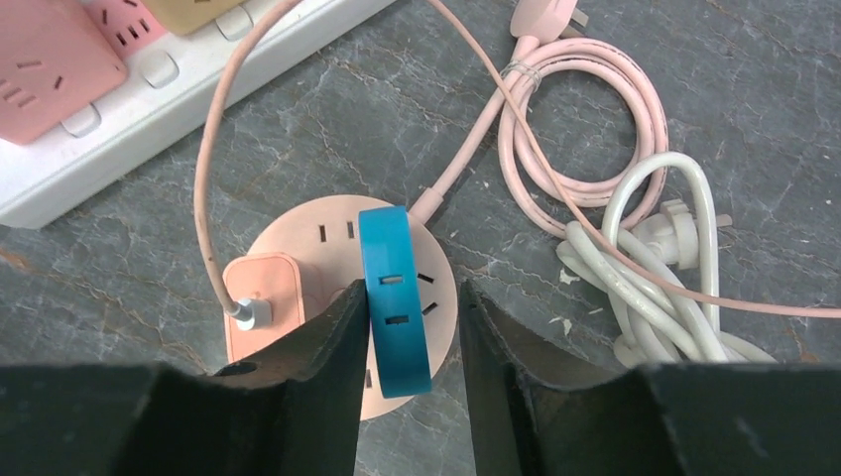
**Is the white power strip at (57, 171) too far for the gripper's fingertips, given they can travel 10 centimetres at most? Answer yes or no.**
yes

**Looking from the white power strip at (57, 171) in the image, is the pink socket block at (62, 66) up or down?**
up

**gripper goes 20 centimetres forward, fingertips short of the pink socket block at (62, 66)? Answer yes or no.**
no

